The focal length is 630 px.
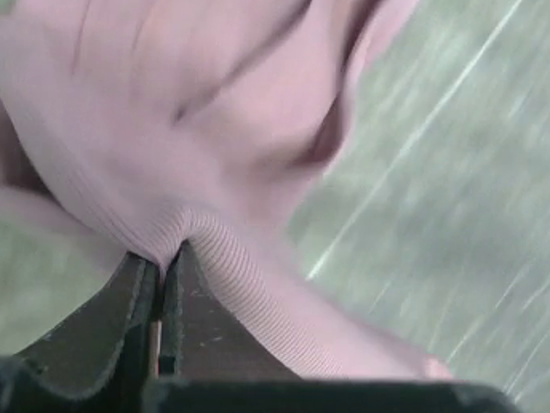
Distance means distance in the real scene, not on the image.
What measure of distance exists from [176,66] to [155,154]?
42 mm

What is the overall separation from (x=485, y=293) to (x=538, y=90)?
17.5cm

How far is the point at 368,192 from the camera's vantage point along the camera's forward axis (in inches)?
16.18

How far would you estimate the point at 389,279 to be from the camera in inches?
18.22

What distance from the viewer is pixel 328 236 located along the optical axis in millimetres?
404

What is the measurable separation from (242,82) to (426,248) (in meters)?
0.230

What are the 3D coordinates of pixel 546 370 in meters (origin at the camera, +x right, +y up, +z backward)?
(0.281, -0.171, -0.701)

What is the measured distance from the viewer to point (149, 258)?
12.7 cm

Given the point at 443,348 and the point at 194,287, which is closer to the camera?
the point at 194,287

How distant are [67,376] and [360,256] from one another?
372mm

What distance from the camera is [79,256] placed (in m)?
0.295

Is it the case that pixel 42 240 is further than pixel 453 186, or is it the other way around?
pixel 453 186

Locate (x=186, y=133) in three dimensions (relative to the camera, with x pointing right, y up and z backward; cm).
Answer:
(-4.3, 3.5, -29.8)

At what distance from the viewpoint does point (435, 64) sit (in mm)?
404

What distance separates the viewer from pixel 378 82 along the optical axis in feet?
1.242

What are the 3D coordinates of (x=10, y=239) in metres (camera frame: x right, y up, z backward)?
(-0.119, -0.015, -0.270)

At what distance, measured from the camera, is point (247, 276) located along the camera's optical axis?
0.167 metres

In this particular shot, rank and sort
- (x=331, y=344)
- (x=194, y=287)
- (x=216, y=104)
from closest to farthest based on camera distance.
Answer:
1. (x=194, y=287)
2. (x=331, y=344)
3. (x=216, y=104)

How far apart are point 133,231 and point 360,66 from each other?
0.236 metres

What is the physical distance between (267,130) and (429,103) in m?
0.137

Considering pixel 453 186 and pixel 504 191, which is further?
pixel 504 191

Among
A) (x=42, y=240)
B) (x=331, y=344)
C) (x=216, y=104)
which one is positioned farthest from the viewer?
(x=216, y=104)

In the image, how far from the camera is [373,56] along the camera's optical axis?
14.09 inches
